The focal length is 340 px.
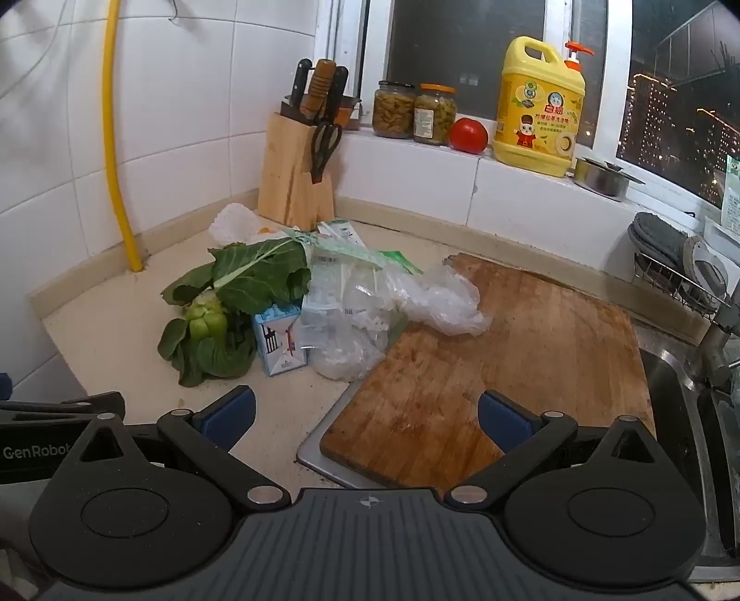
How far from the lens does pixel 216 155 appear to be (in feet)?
1.879

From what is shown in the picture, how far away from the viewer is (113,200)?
0.401 meters

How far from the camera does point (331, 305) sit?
0.292m

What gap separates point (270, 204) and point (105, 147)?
0.344m

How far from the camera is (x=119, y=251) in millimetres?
443

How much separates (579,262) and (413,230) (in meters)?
0.312

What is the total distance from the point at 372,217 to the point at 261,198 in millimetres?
228

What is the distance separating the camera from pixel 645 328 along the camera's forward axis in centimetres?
43.4

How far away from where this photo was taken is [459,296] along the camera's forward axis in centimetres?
35.1

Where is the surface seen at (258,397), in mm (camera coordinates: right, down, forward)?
(-105, 80, 306)

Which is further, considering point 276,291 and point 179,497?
point 276,291

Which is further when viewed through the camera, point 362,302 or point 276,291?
point 362,302

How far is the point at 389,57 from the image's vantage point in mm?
601

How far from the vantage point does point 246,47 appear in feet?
1.633

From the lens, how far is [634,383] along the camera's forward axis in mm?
301

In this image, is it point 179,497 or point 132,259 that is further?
point 132,259

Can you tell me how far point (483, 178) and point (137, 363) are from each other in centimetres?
57.5

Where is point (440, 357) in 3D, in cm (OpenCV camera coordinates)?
(6.7, 4.3, 32.5)

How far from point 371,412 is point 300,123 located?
1.543 feet

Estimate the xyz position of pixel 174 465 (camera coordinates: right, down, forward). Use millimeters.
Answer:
(-51, 40, 73)

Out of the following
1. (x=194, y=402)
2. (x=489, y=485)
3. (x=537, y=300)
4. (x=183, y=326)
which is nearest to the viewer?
(x=489, y=485)

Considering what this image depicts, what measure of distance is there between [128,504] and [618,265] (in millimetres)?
654

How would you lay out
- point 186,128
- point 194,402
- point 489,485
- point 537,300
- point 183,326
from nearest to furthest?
point 489,485 < point 194,402 < point 183,326 < point 537,300 < point 186,128
